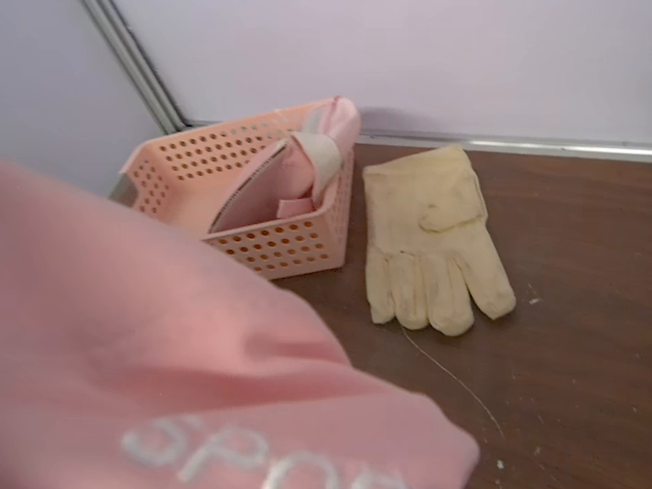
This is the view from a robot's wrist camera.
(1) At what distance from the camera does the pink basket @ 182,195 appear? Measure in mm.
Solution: 688 mm
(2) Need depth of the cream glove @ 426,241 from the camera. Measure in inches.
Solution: 18.6 in
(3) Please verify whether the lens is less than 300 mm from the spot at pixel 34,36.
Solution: no
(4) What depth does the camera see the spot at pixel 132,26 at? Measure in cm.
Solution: 75.1 cm
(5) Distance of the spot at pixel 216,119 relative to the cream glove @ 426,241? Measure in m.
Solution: 0.492 m
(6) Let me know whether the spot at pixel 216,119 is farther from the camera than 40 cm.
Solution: yes
